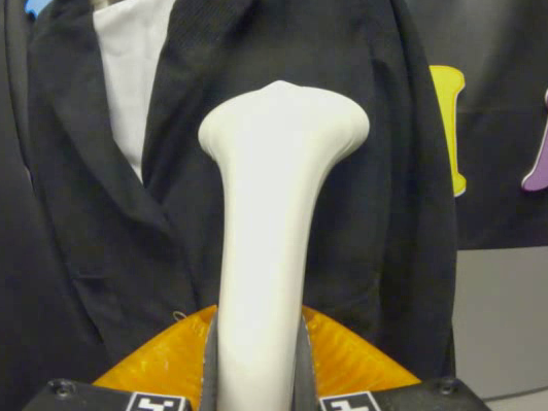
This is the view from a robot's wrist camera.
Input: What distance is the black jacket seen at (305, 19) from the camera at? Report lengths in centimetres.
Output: 20.8 centimetres
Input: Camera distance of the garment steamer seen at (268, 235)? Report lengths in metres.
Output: 0.126 metres
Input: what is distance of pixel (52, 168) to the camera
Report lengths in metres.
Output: 0.287 metres
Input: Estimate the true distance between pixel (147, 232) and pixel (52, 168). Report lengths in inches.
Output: 5.4 inches
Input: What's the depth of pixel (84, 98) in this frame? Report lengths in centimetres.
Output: 24.9 centimetres
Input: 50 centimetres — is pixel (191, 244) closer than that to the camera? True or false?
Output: True
